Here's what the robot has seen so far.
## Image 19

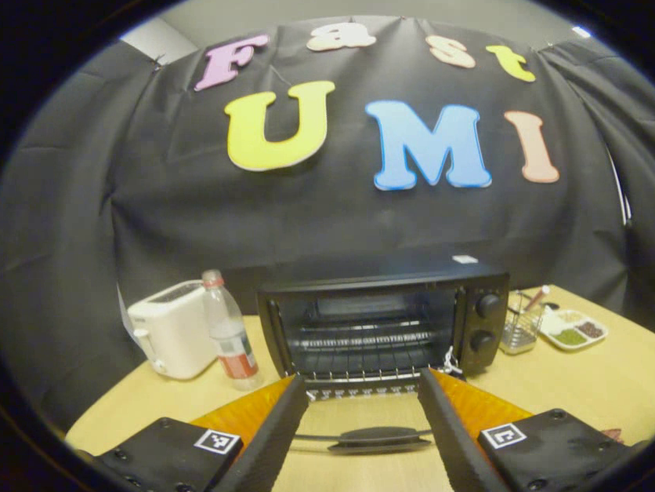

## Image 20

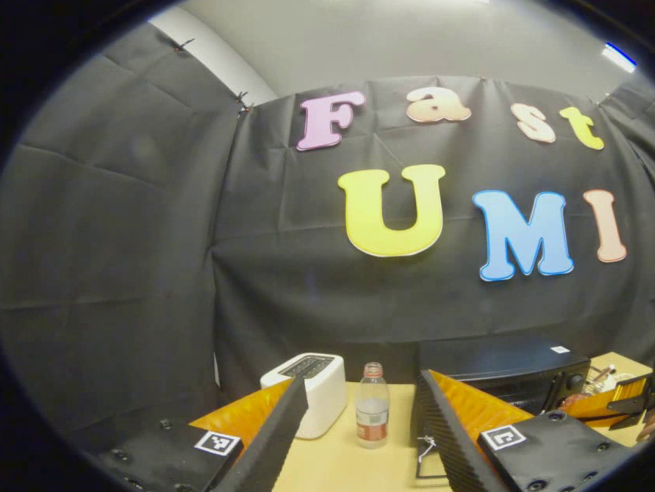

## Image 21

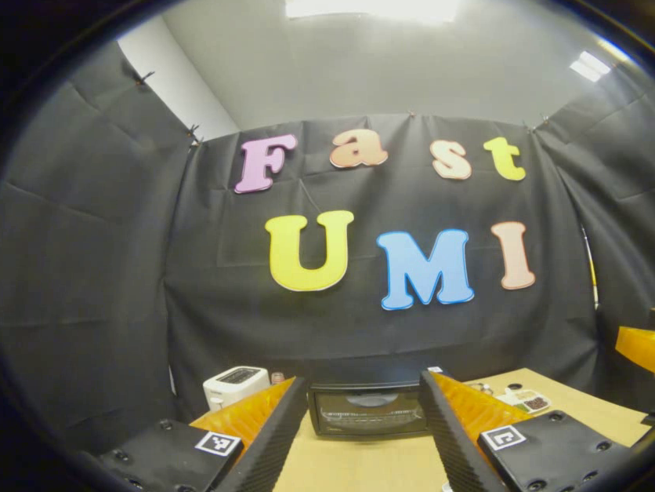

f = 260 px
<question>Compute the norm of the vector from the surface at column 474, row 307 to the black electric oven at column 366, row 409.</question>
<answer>The distance from the surface at column 474, row 307 to the black electric oven at column 366, row 409 is 627mm.</answer>
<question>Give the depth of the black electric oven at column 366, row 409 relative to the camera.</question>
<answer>The camera sees the black electric oven at column 366, row 409 at a depth of 479mm.</answer>
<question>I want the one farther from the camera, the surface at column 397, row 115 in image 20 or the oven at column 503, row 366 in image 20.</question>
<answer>Between the surface at column 397, row 115 in image 20 and the oven at column 503, row 366 in image 20, the one lying at greater depth is the surface at column 397, row 115 in image 20.</answer>
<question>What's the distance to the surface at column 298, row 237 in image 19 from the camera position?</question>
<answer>The surface at column 298, row 237 in image 19 has a depth from the camera of 699mm.</answer>
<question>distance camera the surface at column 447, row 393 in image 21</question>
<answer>Looking through the camera, the surface at column 447, row 393 in image 21 is about 101mm away.</answer>
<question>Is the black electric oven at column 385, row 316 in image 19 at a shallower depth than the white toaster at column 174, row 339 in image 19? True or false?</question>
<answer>false</answer>
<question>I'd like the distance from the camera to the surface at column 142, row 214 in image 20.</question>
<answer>The camera depth at the surface at column 142, row 214 in image 20 is 646mm.</answer>
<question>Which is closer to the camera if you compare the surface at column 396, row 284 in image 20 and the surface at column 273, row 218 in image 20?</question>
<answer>The nearer to the camera, of the surface at column 396, row 284 in image 20 and the surface at column 273, row 218 in image 20, is the surface at column 396, row 284 in image 20.</answer>
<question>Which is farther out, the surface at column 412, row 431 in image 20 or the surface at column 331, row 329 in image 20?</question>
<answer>Comparing how far the surface at column 412, row 431 in image 20 and the surface at column 331, row 329 in image 20 are from the camera, the farther is the surface at column 331, row 329 in image 20.</answer>
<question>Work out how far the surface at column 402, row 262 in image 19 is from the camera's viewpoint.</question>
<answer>The image puts the surface at column 402, row 262 in image 19 at a depth of 422mm.</answer>
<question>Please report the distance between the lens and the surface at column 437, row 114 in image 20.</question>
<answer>The camera's distance to the surface at column 437, row 114 in image 20 comes out to 826mm.</answer>
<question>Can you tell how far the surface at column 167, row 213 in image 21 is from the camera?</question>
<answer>The distance between the lens and the surface at column 167, row 213 in image 21 is 1037mm.</answer>
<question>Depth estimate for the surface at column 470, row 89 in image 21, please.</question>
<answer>The surface at column 470, row 89 in image 21 is at a depth of 1582mm.</answer>
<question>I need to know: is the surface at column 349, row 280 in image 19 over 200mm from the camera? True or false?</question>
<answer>true</answer>
